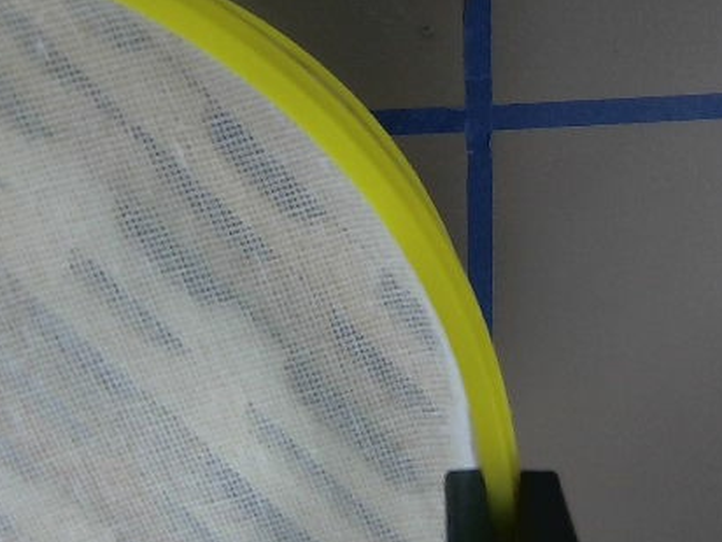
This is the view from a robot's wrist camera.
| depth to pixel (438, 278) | 142 mm. |
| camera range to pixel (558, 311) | 330 mm. |
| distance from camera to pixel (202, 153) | 187 mm. |
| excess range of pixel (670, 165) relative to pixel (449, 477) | 147 mm. |
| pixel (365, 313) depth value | 181 mm. |
